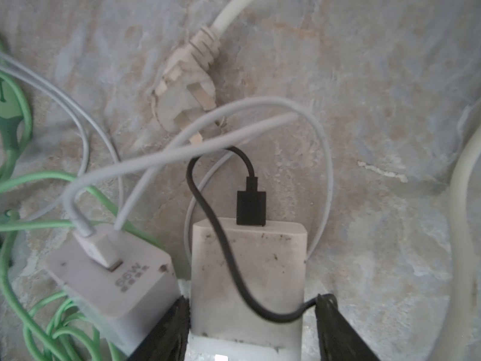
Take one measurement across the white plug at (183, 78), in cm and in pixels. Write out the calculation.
True size: about 2.4 cm
Opposite edges: (160, 77), (212, 81)
Size in pixels = sqrt((212 - 160)^2 + (81 - 77)^2) = 52 px
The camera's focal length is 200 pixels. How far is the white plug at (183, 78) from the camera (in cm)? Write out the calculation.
Depth = focal length * true size / size in pixels = 200 * 2.4 / 52 = 9.2 cm
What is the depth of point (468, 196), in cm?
10.6
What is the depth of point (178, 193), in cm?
12.6
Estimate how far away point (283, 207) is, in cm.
11.9
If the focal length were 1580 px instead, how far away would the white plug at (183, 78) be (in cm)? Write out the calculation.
Depth = focal length * true size / size in pixels = 1580 * 2.4 / 52 = 72.9 cm
